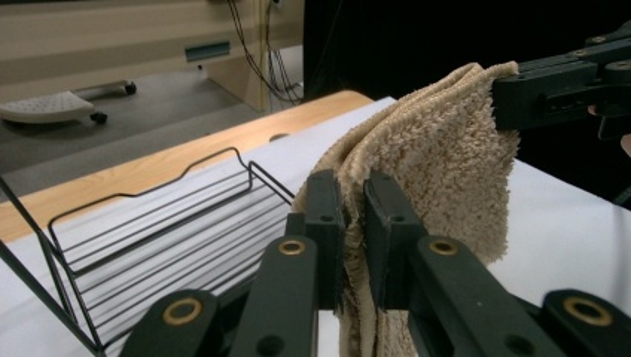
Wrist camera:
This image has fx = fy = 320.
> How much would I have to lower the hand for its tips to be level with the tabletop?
19.8 cm
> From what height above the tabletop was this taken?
27.3 cm
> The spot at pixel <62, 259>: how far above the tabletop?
1.7 cm
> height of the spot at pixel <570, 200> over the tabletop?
0.0 cm
